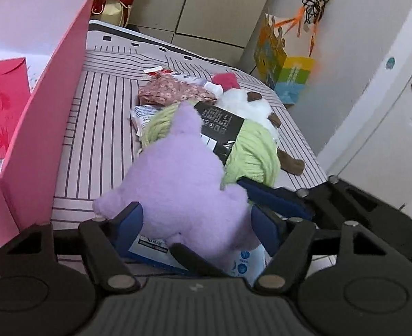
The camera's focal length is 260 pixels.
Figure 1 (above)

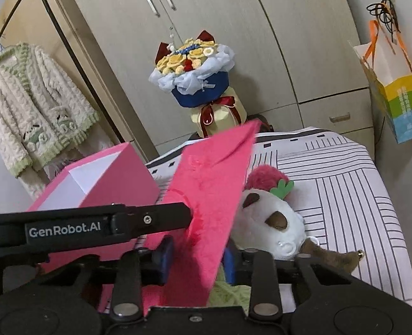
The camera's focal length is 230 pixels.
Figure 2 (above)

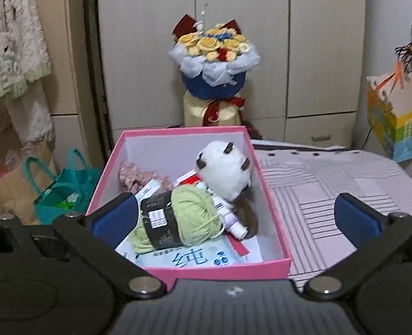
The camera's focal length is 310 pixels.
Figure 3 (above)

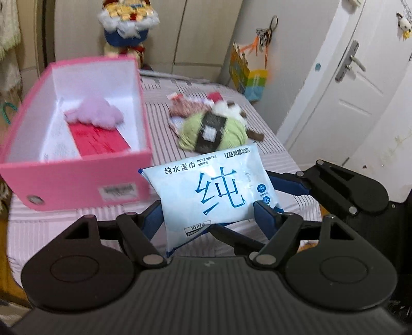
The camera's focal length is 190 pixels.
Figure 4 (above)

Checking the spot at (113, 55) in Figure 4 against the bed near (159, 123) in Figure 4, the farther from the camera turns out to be the spot at (113, 55) in Figure 4.
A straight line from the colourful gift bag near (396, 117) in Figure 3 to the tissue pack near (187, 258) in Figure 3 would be 28.9 in long.
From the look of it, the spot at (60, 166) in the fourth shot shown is 6.1 in from the camera.
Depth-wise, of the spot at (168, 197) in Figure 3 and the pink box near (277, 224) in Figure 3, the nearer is the pink box near (277, 224) in Figure 3.
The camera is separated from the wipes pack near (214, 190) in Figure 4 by 5.7 in.
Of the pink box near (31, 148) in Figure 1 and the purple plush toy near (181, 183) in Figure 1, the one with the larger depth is the purple plush toy.
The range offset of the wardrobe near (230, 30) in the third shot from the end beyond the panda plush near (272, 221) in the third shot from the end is 24.1 in.
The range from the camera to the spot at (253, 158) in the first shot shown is 7.7 in.
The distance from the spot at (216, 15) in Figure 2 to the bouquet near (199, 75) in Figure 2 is 13.3 in.
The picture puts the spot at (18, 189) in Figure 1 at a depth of 3.4 in.
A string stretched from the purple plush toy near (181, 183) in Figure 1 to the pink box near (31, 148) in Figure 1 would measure 3.5 in.
